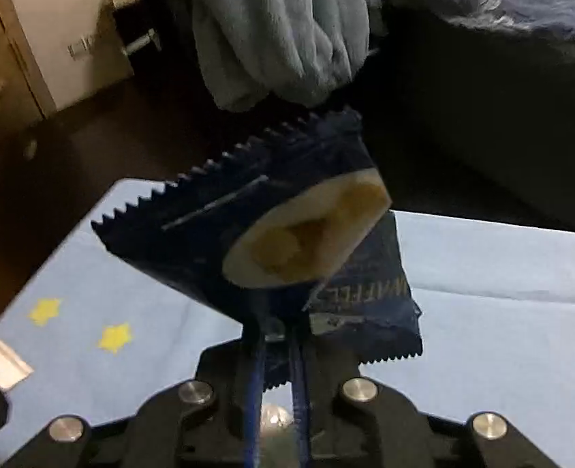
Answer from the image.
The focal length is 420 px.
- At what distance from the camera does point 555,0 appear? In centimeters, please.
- 44.9 centimeters.
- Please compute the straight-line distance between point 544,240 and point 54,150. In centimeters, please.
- 172.5 centimeters.
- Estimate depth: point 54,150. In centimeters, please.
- 150.9 centimeters.
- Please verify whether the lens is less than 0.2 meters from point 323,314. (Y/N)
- Y.
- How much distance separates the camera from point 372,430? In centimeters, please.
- 6.9 centimeters.
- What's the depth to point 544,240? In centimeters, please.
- 25.3 centimeters.
